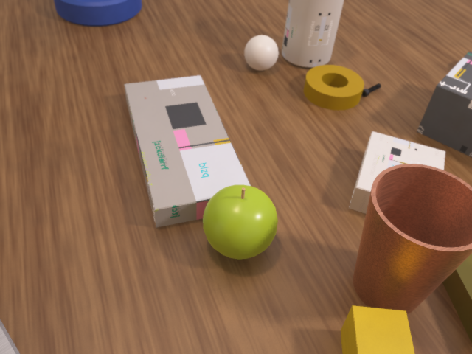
Q: Find the distance between the point at [470, 249] and the camera. In millimeters, please.
A: about 273mm
Q: distance from camera to the box @ [181, 147] (millimeters)?
A: about 436mm
Q: i need the depth for the cup @ [425, 218]
In millimeters, please.
A: about 345mm
Q: Of the ball @ [261, 52] and the point at [464, 315], which one is farther from the camera?
A: the ball @ [261, 52]
Q: What's the distance from my viewpoint to the point at [352, 81] (millimeters)?
A: about 546mm
